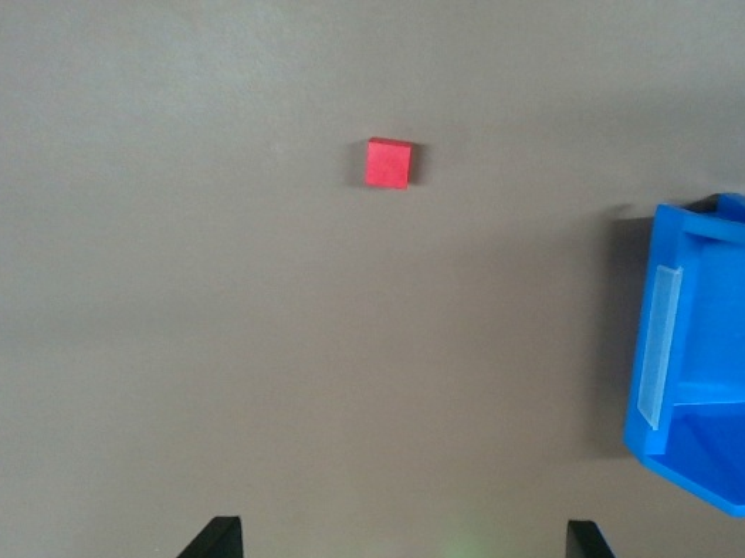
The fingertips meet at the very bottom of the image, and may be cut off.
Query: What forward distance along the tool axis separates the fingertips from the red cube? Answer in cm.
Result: 29.1 centimeters
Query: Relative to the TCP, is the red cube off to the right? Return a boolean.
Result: false
